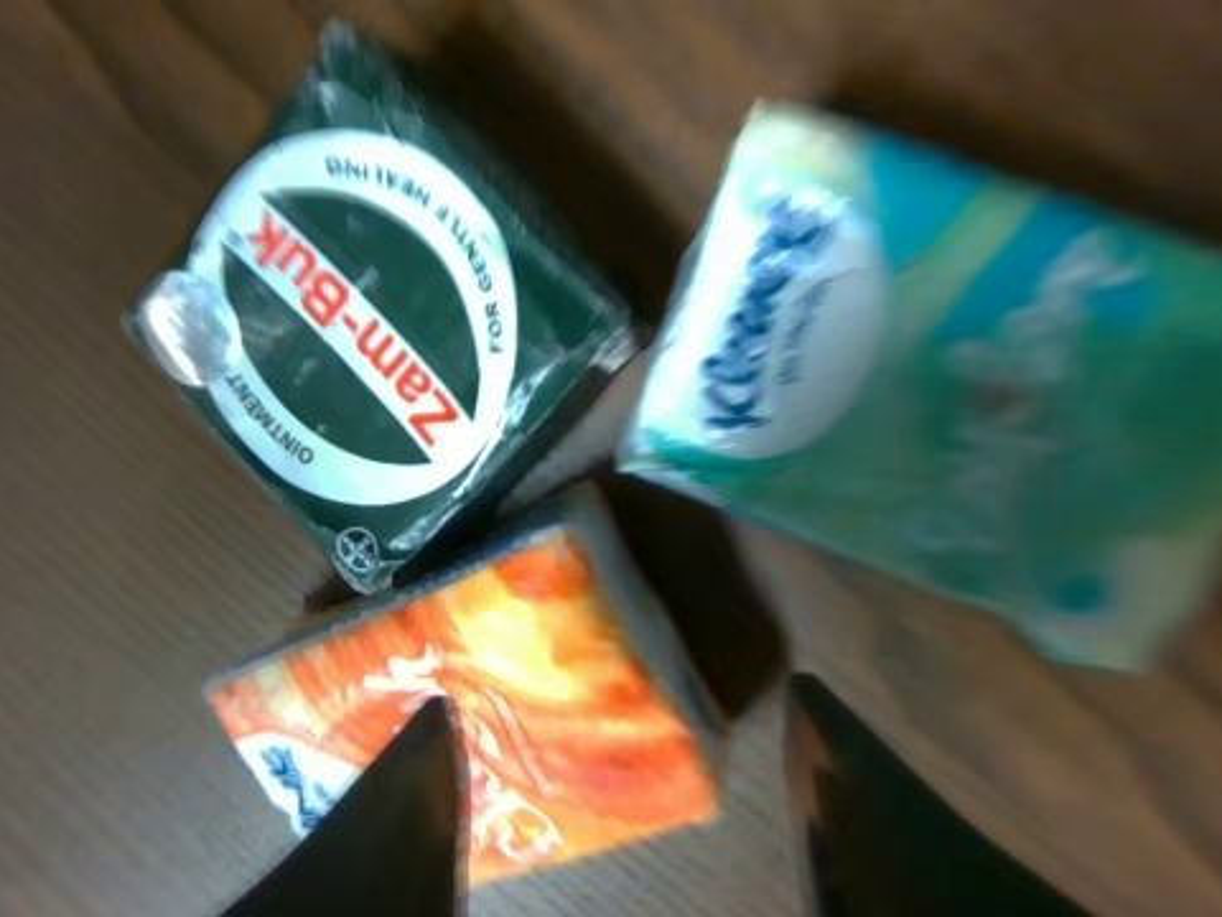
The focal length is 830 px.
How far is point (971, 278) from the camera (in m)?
0.10
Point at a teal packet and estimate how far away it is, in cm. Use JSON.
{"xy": [983, 383], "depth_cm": 9.8}
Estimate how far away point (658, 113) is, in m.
0.13
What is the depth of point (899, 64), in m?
0.12
